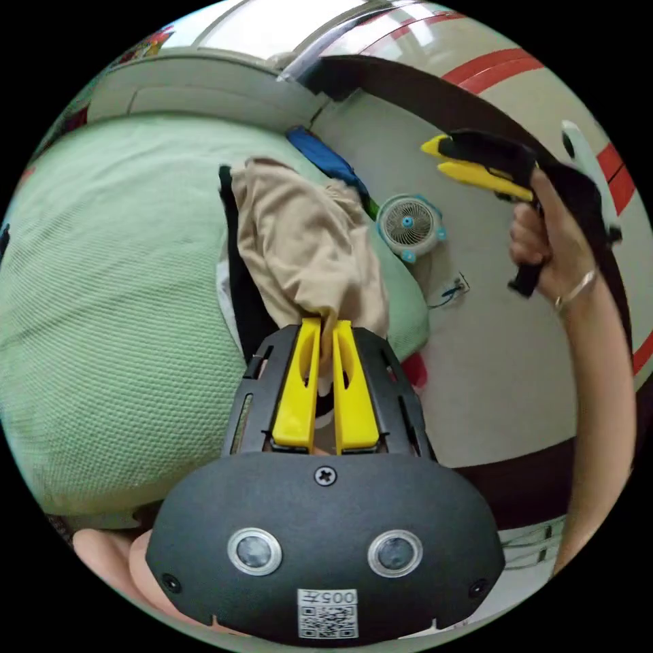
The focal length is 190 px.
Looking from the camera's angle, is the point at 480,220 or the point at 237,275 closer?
the point at 237,275

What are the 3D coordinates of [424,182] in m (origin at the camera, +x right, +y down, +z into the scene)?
(0.498, -0.779, 0.752)

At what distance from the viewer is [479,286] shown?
0.749 meters

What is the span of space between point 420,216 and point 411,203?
0.267ft

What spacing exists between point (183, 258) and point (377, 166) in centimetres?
119.7

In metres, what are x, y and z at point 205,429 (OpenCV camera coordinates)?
(-0.161, 0.128, 0.196)

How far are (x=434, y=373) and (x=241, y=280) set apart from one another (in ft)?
3.635

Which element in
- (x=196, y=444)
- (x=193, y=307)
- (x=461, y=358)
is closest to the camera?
(x=196, y=444)

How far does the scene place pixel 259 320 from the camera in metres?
0.239

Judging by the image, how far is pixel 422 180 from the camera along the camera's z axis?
75.6 centimetres

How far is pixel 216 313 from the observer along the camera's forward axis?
265 mm

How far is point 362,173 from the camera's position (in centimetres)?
95.9

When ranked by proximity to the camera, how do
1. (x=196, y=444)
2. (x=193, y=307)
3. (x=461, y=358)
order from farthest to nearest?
(x=461, y=358)
(x=193, y=307)
(x=196, y=444)

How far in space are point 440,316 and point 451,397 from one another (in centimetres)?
49.1

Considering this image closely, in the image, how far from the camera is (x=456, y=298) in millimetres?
846

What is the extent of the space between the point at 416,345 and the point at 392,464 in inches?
26.81

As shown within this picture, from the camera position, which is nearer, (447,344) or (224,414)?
(224,414)

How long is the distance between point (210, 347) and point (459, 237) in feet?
3.506

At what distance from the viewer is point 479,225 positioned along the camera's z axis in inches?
25.96

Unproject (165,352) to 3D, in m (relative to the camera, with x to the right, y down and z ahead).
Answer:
(-0.220, 0.029, 0.198)

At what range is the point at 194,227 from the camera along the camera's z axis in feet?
0.940

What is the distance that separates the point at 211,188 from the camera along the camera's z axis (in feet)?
1.177

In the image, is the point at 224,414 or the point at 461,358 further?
the point at 461,358
